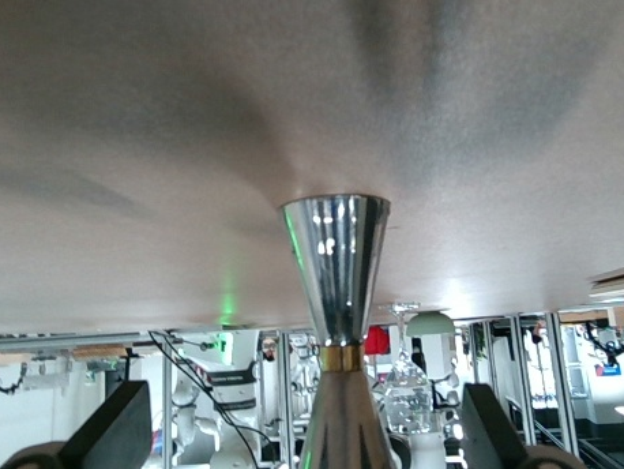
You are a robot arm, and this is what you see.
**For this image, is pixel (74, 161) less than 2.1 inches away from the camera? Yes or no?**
no

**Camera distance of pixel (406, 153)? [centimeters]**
Roughly 13 centimeters from the viewpoint.

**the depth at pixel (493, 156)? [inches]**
About 6 inches.

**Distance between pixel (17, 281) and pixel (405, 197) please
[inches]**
The distance is about 10 inches.

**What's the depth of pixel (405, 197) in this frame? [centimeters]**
That's 18 centimeters.

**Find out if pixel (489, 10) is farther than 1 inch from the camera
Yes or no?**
yes

